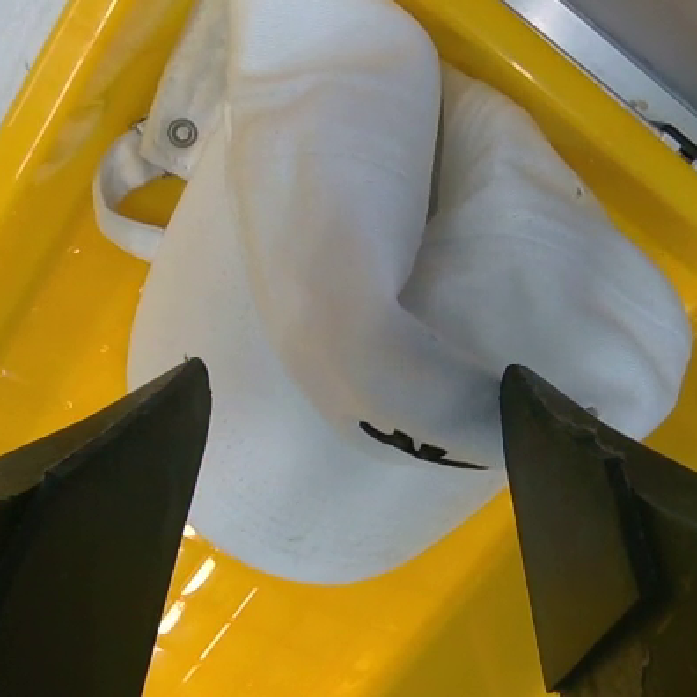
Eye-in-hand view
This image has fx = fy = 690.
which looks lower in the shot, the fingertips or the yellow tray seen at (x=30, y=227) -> the fingertips
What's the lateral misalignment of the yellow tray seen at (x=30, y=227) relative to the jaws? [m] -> left by 0.093 meters
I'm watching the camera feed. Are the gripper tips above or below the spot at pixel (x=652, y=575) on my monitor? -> above
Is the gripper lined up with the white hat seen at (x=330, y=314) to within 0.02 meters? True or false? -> true
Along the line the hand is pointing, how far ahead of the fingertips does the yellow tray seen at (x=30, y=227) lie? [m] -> 0.056 meters
